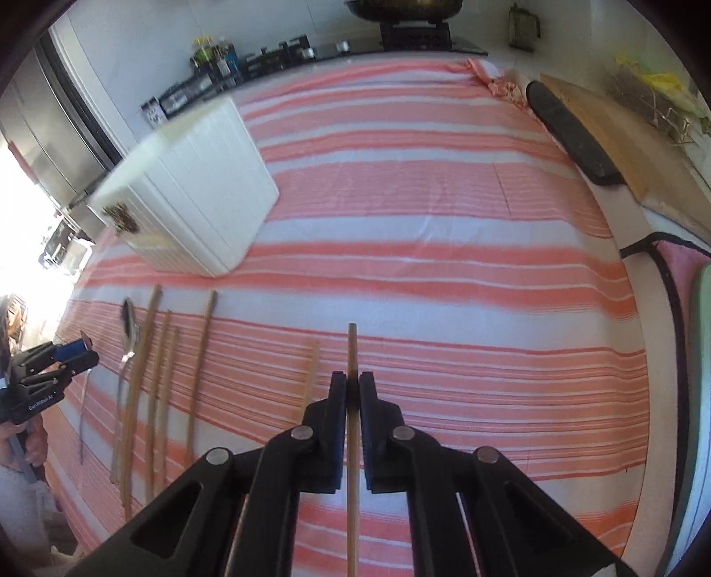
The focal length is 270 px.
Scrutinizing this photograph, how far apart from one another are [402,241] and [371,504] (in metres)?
0.181

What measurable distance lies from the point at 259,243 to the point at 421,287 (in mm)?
149

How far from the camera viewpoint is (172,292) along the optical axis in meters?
0.235

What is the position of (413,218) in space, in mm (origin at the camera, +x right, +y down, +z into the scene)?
(51, -71, 209)

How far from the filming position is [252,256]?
0.230 meters

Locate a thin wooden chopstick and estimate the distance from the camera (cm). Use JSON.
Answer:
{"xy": [353, 355], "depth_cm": 13.0}

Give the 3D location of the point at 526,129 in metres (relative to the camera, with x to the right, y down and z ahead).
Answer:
(0.232, -0.235, 0.248)

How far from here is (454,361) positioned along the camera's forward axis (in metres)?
0.154

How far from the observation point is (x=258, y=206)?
23.5 centimetres

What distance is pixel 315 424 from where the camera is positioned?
0.081 meters

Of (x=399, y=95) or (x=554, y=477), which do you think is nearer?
(x=554, y=477)

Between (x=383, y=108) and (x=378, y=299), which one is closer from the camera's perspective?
(x=378, y=299)

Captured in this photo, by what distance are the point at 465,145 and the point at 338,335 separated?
251 mm

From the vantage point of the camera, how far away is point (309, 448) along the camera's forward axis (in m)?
0.069

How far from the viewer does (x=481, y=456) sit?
6.2cm

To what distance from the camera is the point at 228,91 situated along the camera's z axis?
0.482 metres

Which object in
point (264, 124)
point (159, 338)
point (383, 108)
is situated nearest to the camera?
point (159, 338)

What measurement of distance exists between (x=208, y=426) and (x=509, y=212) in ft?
0.950
